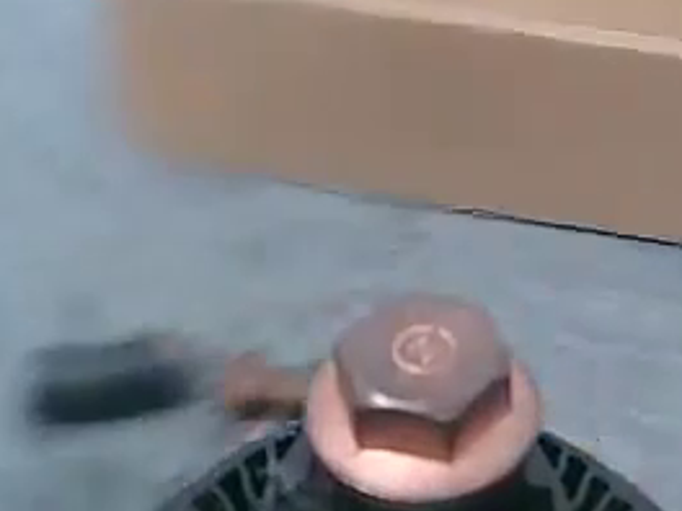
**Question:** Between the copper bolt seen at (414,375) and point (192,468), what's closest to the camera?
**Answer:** the copper bolt seen at (414,375)

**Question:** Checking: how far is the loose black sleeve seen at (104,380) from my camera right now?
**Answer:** 292 mm

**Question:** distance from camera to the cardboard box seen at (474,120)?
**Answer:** 324 mm

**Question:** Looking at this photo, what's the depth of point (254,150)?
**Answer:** 358 mm

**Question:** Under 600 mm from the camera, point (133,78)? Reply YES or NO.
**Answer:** YES

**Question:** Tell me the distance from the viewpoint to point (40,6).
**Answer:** 421 mm

